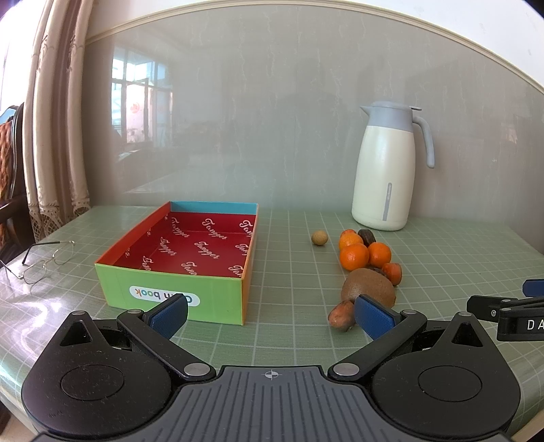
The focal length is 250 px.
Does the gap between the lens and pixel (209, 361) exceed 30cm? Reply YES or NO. NO
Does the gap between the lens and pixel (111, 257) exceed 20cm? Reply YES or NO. YES
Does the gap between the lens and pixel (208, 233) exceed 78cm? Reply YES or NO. NO
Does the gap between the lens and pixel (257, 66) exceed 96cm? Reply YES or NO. NO
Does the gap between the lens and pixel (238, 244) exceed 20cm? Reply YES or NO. YES
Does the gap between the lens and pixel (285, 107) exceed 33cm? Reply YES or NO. YES
